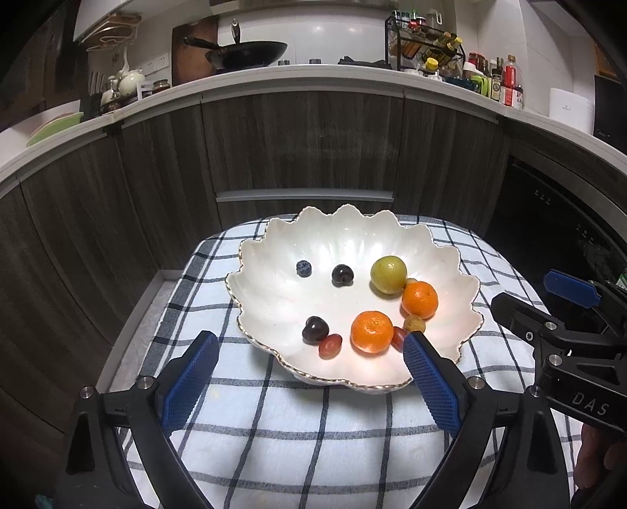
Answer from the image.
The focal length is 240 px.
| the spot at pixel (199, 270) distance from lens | 346 mm |
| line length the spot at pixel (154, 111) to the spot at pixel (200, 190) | 338 mm |
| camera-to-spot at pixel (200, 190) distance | 733 mm |
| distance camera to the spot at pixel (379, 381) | 197 mm |
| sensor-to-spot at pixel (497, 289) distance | 296 mm |
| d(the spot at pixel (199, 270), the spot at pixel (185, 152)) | 534 mm |
